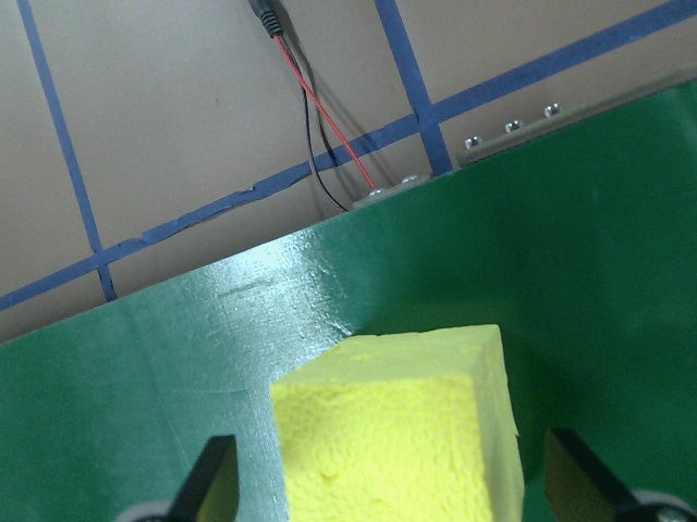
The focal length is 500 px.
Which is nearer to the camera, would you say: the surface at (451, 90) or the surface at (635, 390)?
The surface at (635, 390).

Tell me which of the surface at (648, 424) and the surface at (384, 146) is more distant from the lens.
The surface at (384, 146).

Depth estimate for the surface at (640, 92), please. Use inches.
Roughly 8.5 in.

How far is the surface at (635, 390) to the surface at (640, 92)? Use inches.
Roughly 5.1 in.

